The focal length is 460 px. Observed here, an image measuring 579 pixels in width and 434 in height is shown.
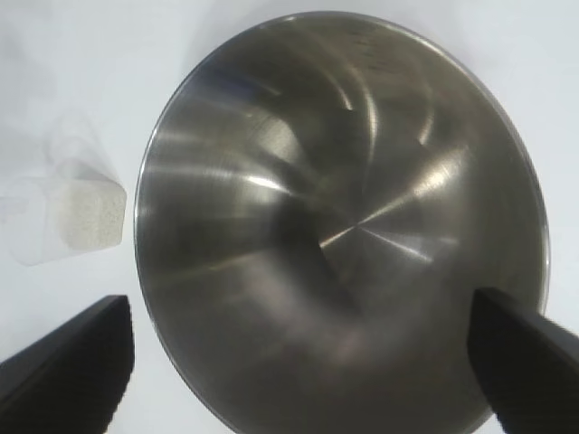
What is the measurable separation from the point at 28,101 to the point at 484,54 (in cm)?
38.6

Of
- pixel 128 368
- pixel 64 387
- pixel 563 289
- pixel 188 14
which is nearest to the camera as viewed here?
pixel 64 387

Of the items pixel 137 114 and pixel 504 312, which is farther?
pixel 137 114

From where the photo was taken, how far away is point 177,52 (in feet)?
1.178

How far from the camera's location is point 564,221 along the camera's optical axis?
0.259 meters

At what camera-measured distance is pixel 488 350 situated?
0.368ft

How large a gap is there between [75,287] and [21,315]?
7.6 cm

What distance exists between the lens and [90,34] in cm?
40.0

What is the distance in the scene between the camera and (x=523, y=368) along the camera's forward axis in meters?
0.097

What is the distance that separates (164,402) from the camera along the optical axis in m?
0.365

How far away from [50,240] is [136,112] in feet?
0.402

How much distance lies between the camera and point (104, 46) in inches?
15.41

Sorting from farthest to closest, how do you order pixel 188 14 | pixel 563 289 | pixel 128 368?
1. pixel 188 14
2. pixel 563 289
3. pixel 128 368

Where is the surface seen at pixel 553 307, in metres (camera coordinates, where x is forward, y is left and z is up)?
(0.260, -0.144, -0.056)

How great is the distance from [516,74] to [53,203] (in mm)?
298

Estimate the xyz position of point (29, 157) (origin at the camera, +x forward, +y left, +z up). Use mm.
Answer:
(423, 238, 45)

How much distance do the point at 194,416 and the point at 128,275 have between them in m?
0.123

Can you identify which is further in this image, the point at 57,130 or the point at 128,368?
the point at 57,130

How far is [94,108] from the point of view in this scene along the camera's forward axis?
15.43 inches

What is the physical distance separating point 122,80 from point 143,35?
0.039 metres

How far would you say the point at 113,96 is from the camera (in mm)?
384

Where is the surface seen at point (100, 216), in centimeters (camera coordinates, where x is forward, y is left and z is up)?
(34.6, 14.2, -0.7)

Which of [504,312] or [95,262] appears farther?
[95,262]
